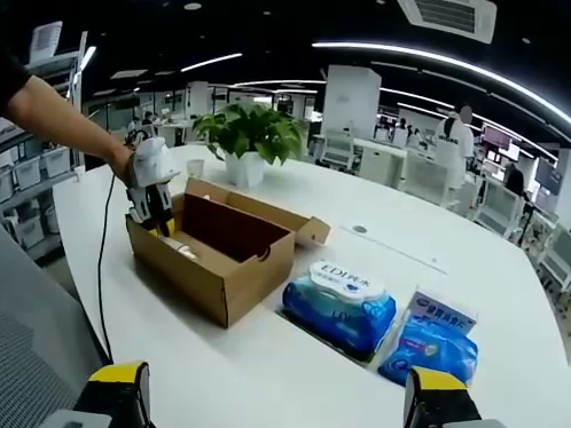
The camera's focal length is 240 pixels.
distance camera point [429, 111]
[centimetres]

526.2cm

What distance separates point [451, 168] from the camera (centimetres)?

171.2cm

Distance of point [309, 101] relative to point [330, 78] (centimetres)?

88.3cm

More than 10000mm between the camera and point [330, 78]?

no

